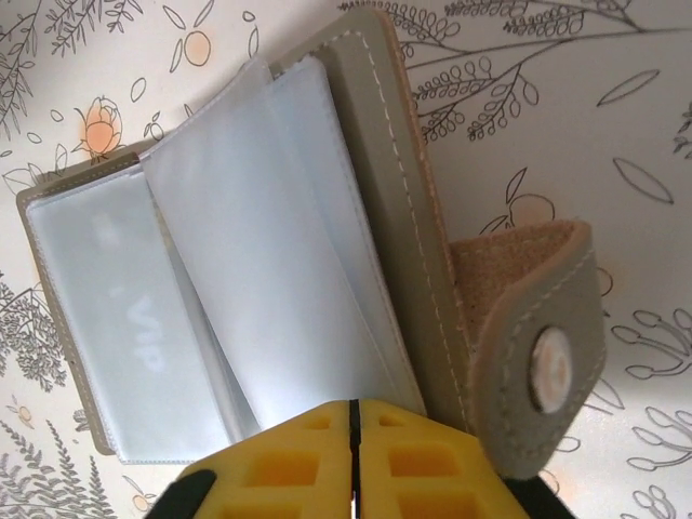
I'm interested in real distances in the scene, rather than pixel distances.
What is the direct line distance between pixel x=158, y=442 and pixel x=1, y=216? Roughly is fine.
114 millimeters
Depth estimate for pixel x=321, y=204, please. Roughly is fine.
83 millimeters
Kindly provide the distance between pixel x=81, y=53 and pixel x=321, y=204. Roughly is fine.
110 millimeters
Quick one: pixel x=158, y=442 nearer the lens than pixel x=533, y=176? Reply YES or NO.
NO
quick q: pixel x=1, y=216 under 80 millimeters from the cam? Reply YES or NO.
NO
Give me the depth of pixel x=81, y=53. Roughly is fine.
134 millimeters
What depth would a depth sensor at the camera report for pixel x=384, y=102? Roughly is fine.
77 millimeters
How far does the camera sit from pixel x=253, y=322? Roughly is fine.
104 millimeters
